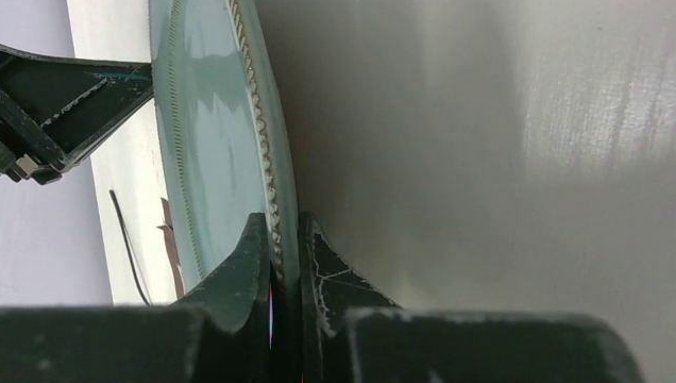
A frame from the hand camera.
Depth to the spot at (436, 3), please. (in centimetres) 11.2 cm
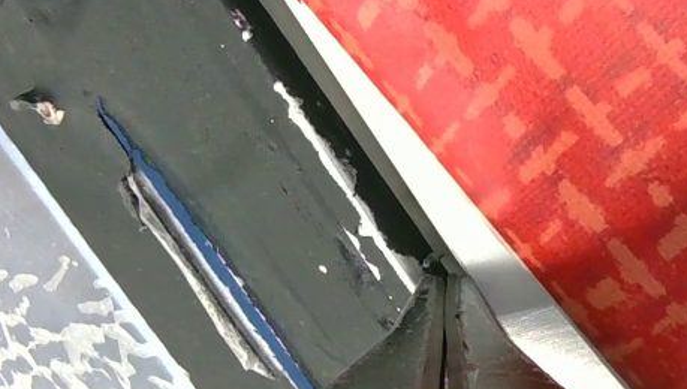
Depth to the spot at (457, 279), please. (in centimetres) 13.5 cm
